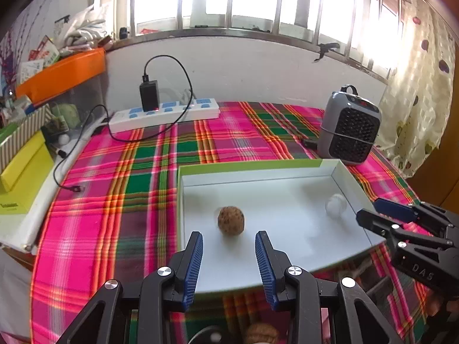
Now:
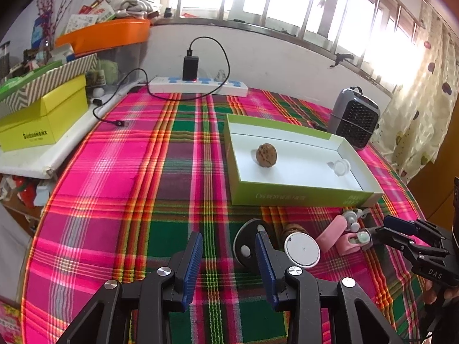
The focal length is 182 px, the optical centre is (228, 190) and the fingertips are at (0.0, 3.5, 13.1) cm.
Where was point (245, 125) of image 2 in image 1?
[204, 174]
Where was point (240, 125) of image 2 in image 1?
[197, 176]
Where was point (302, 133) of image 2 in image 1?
[283, 167]
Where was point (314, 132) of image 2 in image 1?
[299, 161]
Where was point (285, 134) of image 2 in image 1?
[260, 173]
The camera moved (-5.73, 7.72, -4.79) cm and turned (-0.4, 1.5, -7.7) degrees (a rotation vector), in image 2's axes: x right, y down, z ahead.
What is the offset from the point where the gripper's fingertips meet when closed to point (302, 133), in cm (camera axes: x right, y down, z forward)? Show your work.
Match in image 1: (283, 167)
Lens distortion: too large to triangulate
Estimated depth ≈ 28.7 cm
Right of the camera ≈ 12.9 cm
Down from the camera ≈ -9.9 cm
From the fingertips = (right, down, depth) − fingertips = (12.9, -9.9, 28.7) − (0.0, 3.5, 13.1) = (12.9, -13.4, 15.6) cm
Between the fingers? no
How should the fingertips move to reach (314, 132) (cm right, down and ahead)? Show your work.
Match in image 1: (299, 161)
Lens distortion: too large to triangulate
Estimated depth ≈ 28.7 cm
Right of the camera ≈ 15.2 cm
Down from the camera ≈ -10.2 cm
From the fingertips = (right, down, depth) − fingertips = (15.2, -10.2, 28.7) − (0.0, 3.5, 13.1) = (15.2, -13.7, 15.6) cm
Between the fingers? no
